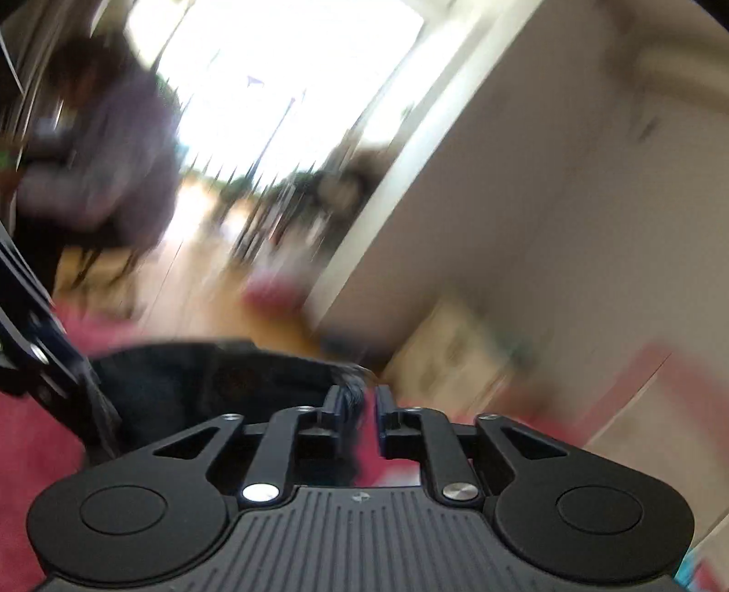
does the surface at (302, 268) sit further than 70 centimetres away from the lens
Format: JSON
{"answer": true}
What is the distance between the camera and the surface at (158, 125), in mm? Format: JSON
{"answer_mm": 628}
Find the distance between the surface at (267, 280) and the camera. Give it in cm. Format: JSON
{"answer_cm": 149.3}
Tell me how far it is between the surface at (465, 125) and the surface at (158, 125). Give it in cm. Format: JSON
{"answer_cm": 111.3}
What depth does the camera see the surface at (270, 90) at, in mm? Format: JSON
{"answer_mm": 2349}
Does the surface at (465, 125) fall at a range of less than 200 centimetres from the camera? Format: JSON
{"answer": true}
